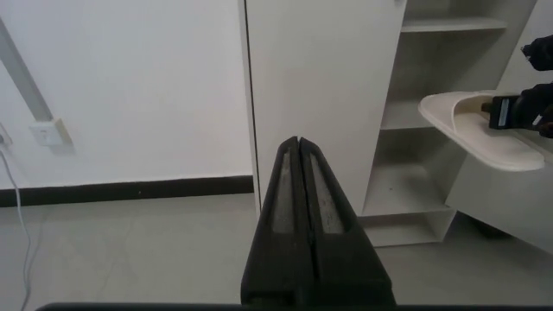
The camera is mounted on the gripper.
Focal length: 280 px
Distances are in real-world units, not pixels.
**Length of the straight line joining the spot at (47,187) and the spot at (288,31)? A rough figure will do. Reply in plain English.**
About 852 mm apart.

**Please determine whether the spot at (359,174) is closer to the camera than the spot at (504,258). True or false?**
True

**Tell me how far into the scene the spot at (156,18) sits, measured from the camera. A rough figure will do. Reply in plain English.**
I'd say 631 mm.

**Tell me how far into the scene the spot at (21,106) sits, measured from the camera. A rough figure will do. Reply in plain English.**
About 706 mm from the camera.

**Please tell me whether the spot at (288,31) or the spot at (78,110) is farther from the camera. Reply in plain English.**
The spot at (78,110), it's more distant.

**Estimate the distance between the camera and the spot at (47,187). A rough figure will do. Reply in plain English.**
I'd say 825 mm.

**In three-dimensional space, how far apart are the spot at (359,174) and the spot at (78,110)? A rough figure will do. Reply in plain English.**
Roughly 721 mm.

**Please estimate how far the spot at (156,18) lies from the spot at (504,258). A rough figure will do. Reply in plain English.**
They're about 1073 mm apart.

